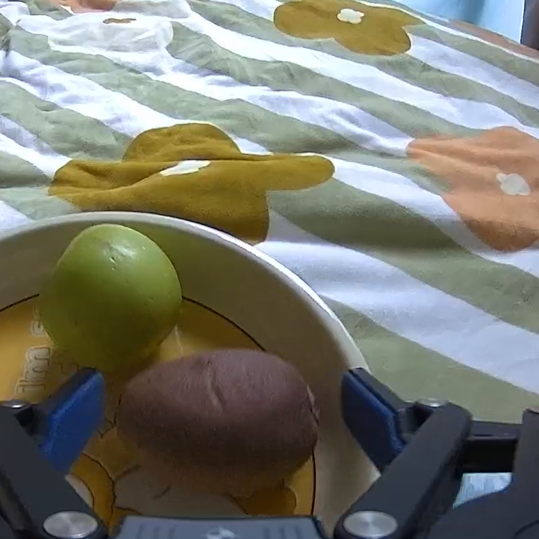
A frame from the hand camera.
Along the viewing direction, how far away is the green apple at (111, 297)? 170 mm
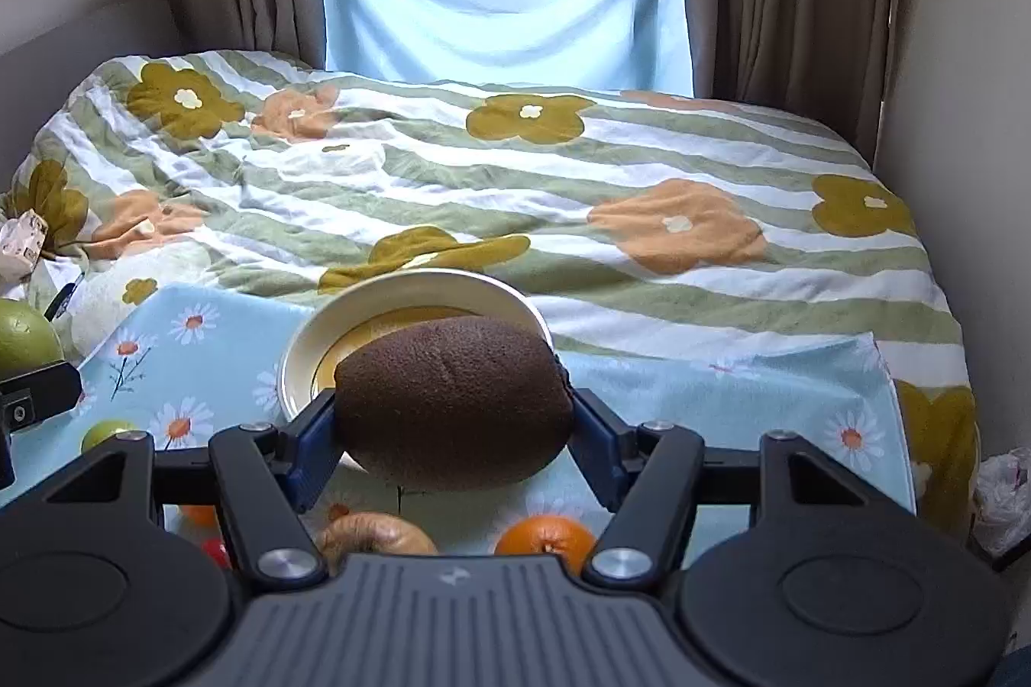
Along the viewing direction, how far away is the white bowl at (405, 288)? 478 mm
